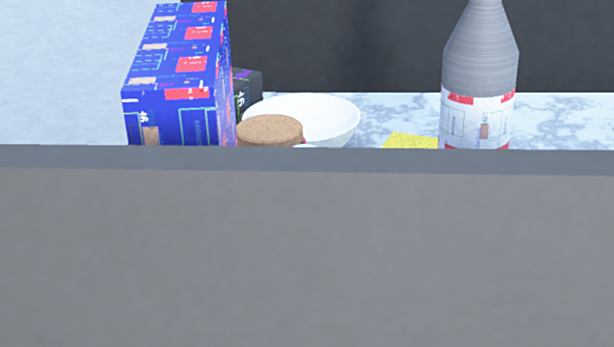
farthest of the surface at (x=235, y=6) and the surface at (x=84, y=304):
the surface at (x=235, y=6)
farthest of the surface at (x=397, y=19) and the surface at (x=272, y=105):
the surface at (x=397, y=19)
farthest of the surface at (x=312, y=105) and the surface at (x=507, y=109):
the surface at (x=312, y=105)
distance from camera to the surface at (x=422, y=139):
1.005 m
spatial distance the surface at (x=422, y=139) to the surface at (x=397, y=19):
0.377 m
